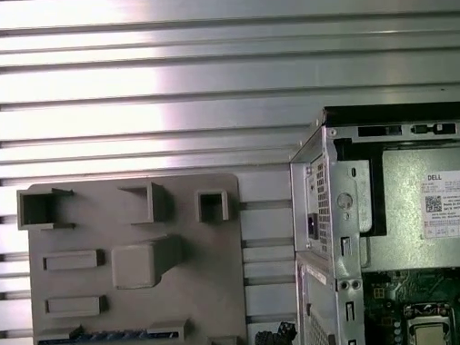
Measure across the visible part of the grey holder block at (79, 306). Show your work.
Real span ≈ 5.9 cm
Edges: (45, 308), (105, 306)
Span in the image = √((105 − 45)² + (308 − 306)²) = 60 px
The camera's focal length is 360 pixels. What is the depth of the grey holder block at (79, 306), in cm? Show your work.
Distance from the camera = focal length × real span / span in the image = 360 × 5.9 / 60 = 35.4 cm
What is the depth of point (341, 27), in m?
0.388
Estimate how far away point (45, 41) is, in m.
0.382
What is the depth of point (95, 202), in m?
0.372
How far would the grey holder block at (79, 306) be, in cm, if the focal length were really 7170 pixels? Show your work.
Distance from the camera = focal length × real span / span in the image = 7170 × 5.9 / 60 = 705.0 cm
